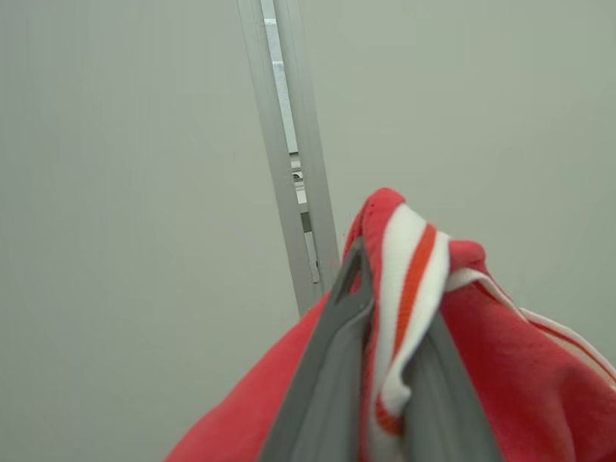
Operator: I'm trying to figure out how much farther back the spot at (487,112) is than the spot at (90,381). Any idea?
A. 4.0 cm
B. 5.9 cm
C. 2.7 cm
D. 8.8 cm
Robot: D
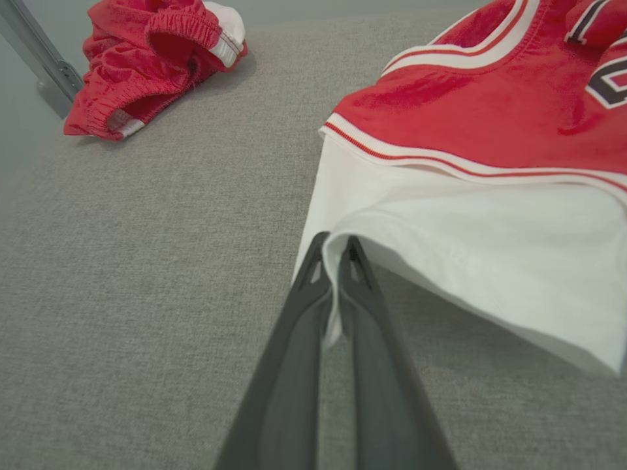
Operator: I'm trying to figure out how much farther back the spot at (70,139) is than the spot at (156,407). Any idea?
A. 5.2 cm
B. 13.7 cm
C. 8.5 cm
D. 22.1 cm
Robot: B
